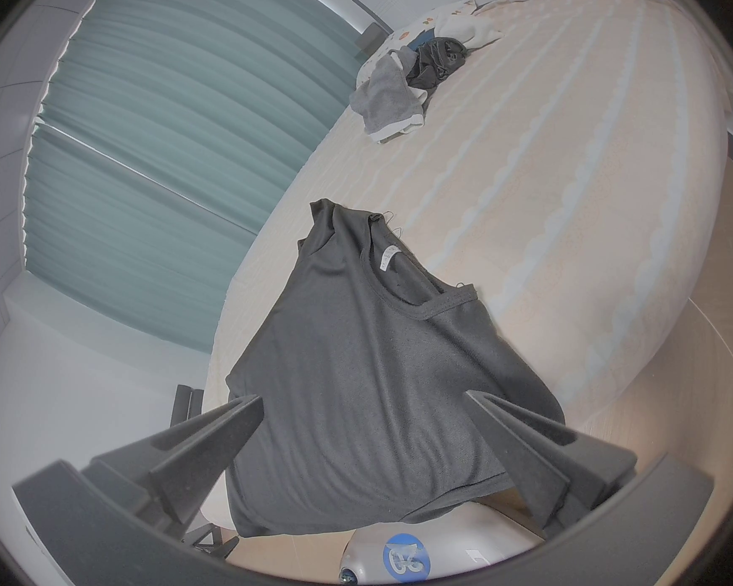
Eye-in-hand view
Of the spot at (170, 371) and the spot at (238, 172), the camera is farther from the spot at (170, 371).
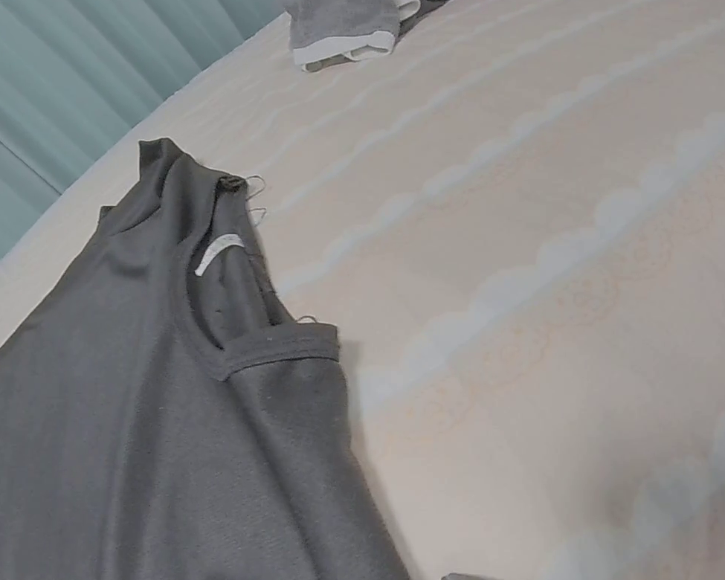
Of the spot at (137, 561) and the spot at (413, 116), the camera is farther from the spot at (413, 116).
